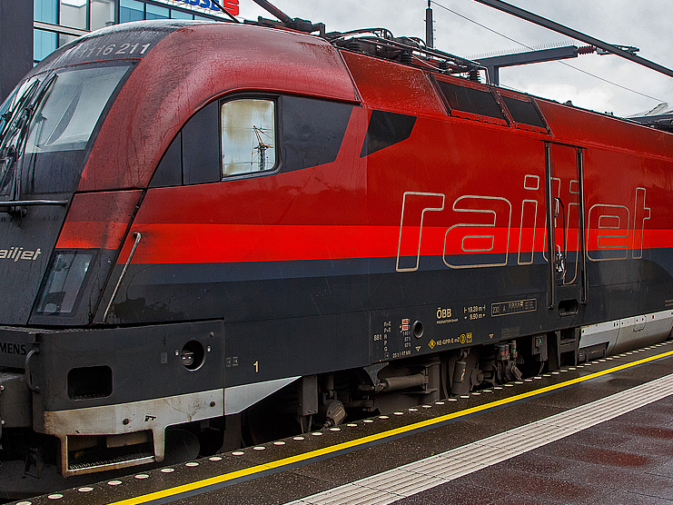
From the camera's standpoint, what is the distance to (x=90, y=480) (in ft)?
18.5

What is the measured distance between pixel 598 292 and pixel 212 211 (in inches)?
222

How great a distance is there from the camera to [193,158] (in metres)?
5.42

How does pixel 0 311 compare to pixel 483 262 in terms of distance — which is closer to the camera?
pixel 0 311

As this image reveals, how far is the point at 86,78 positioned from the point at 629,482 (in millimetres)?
4629

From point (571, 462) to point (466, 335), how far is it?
78.6 inches

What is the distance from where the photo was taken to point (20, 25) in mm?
10085

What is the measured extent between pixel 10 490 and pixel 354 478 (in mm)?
2286

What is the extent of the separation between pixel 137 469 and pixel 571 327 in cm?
532

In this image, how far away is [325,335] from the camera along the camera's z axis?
241 inches

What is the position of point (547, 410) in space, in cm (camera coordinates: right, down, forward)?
(186, 138, 711)

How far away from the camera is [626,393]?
780 centimetres

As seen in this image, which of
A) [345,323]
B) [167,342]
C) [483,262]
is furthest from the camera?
[483,262]

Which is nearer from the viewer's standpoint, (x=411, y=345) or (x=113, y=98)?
(x=113, y=98)

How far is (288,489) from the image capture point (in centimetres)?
504

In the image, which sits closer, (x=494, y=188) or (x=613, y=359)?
(x=494, y=188)

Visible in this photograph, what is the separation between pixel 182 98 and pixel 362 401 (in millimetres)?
3052

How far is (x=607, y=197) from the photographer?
962 centimetres

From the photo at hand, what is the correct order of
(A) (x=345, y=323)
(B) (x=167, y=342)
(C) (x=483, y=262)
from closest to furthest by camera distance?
(B) (x=167, y=342) → (A) (x=345, y=323) → (C) (x=483, y=262)

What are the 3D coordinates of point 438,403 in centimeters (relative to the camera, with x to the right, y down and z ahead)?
(92, 136, 736)

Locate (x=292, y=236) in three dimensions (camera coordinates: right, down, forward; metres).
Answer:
(-0.31, -0.11, 5.84)

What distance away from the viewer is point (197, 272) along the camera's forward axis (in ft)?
17.7

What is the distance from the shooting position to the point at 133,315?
5.17 meters
